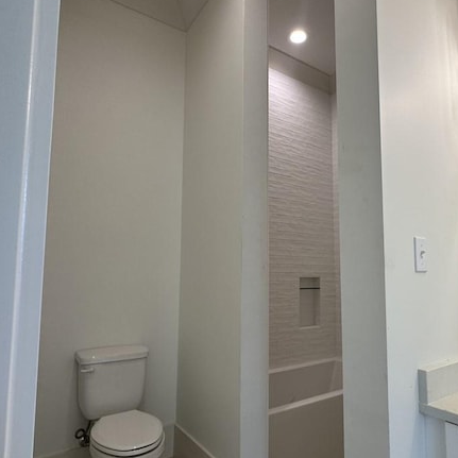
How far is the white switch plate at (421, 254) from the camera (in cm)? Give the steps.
Endpoints: (420, 237), (421, 273)
True size ≈ 11.9 cm
Apparent size = √((421 − 420)² + (273 − 237)²) = 36 px
Focal length ≈ 360 px
Depth = focal length × true size ÷ apparent size = 360 × 11.9 ÷ 36 = 119.0 cm
